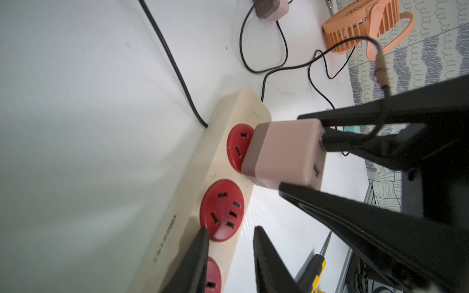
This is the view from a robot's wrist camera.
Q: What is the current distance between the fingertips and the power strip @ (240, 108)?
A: 8.2 centimetres
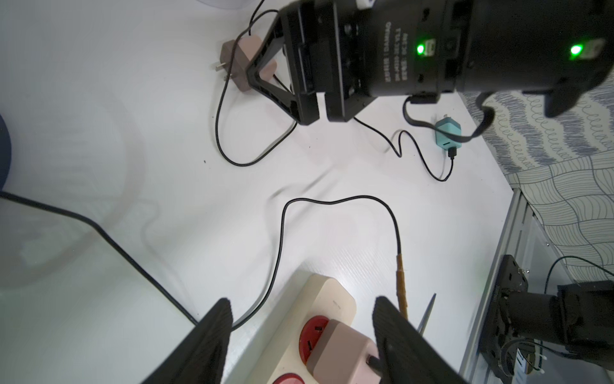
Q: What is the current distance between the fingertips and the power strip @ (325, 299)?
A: 10.2 centimetres
